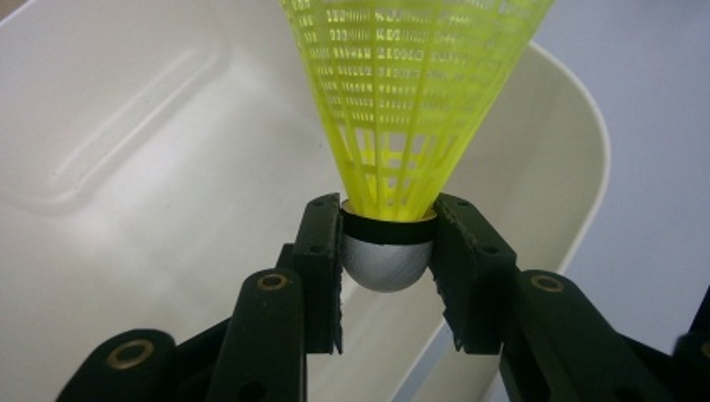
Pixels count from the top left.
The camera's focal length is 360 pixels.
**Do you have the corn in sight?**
No

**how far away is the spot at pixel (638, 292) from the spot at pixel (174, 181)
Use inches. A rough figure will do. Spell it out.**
Thirteen inches

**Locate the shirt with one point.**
No shirt in view

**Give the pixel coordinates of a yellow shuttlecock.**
(414, 101)

